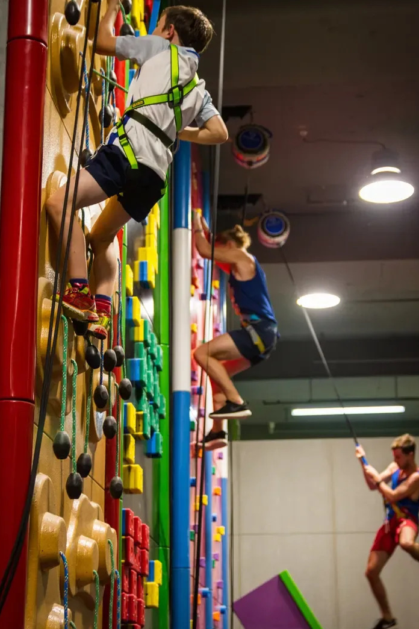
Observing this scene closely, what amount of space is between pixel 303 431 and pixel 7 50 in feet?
32.1

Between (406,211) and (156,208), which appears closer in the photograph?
(156,208)

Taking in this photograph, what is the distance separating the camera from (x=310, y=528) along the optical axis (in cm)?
1130

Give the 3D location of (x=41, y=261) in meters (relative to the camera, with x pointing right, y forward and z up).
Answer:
(-0.44, 2.57, 0.14)

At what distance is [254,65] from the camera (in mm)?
6376

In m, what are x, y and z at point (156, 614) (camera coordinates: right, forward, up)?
(-0.28, 5.08, -1.57)

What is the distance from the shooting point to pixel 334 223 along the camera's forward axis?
9209 mm

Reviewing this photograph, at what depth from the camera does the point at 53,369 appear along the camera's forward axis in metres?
2.56

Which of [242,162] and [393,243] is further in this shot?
[393,243]

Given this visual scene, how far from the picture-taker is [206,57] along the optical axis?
20.8ft

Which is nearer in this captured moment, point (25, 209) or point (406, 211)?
point (25, 209)

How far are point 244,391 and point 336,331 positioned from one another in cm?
140

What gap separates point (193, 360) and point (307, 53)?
213 cm

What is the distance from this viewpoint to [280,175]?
8529 millimetres

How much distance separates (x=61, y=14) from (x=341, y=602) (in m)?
9.30

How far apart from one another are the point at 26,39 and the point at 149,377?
236 centimetres

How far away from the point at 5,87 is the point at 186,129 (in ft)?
2.90

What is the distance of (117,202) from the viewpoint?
288cm

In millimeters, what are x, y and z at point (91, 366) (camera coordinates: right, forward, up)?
(-331, 2709, -144)

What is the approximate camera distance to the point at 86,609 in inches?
117

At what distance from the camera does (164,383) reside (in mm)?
5382

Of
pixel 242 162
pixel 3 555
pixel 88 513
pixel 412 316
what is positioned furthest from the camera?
pixel 412 316

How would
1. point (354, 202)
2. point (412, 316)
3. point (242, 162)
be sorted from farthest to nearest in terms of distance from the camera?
point (412, 316) > point (354, 202) > point (242, 162)
